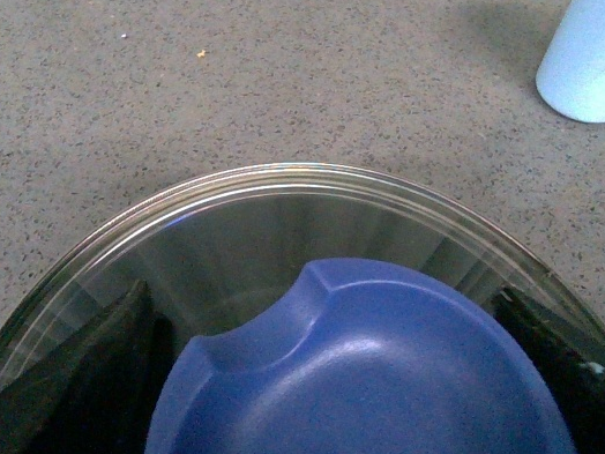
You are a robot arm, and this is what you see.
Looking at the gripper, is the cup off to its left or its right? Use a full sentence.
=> In the photo, the cup is found to the right of the gripper.
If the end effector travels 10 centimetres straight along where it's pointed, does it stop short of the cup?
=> yes
